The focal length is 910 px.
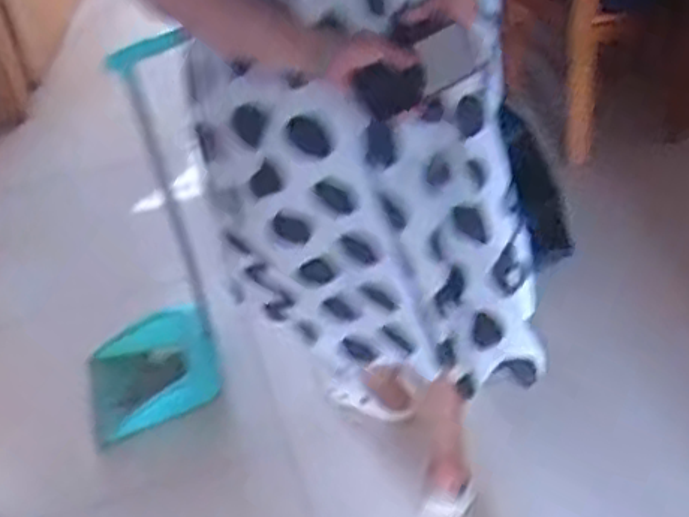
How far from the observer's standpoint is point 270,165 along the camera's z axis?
1168 mm

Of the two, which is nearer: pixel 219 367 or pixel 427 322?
pixel 427 322

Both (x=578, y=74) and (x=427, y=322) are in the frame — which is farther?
(x=578, y=74)

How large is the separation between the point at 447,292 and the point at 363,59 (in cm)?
39.3

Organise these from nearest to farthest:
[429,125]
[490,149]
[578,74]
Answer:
[429,125]
[490,149]
[578,74]

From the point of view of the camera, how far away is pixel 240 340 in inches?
72.54

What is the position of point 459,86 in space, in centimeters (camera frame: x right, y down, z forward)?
(14.8, -22.2, 116.6)

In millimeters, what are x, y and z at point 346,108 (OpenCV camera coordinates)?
(3, -178, 1084)

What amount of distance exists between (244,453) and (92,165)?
3.561 ft

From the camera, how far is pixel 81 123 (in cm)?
248.4

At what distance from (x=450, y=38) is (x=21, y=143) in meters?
1.672

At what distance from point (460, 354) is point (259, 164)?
45.2 cm

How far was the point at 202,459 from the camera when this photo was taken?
1.742 m

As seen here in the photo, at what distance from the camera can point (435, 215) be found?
1.196m

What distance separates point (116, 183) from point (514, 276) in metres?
1.379

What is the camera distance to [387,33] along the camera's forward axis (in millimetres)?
1052

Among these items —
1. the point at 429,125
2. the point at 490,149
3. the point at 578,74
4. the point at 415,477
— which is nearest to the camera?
the point at 429,125

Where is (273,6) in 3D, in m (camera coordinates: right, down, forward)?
(-0.079, -0.280, 1.018)

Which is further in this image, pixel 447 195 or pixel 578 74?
pixel 578 74

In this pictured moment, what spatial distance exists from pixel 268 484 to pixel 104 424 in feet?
1.232

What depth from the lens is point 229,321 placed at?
1847 mm

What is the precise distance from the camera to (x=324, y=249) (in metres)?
1.296

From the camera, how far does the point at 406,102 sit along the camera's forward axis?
3.633 ft
